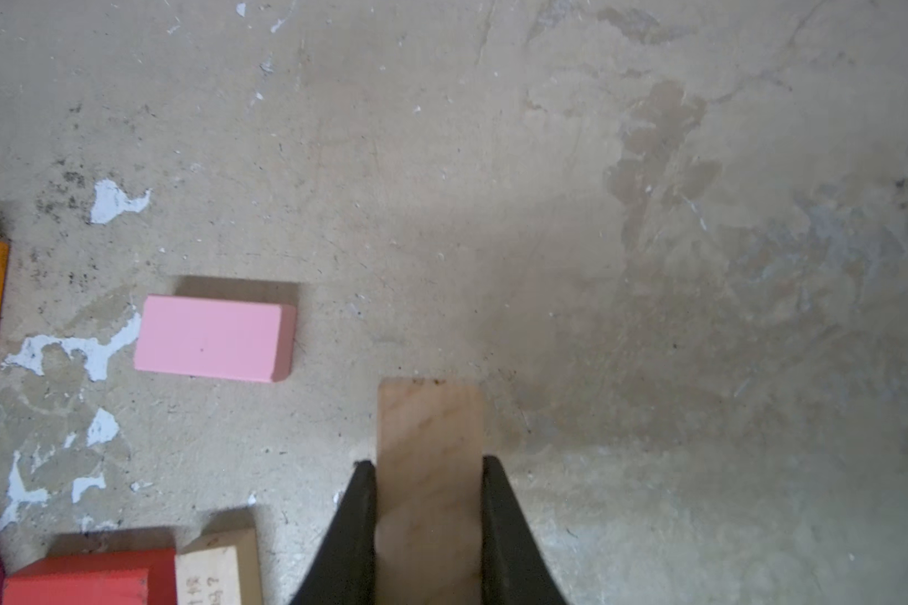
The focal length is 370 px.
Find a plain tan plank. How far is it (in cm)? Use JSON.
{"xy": [429, 412], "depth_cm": 7.8}
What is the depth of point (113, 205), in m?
0.181
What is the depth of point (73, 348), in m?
0.172
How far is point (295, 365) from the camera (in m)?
0.163
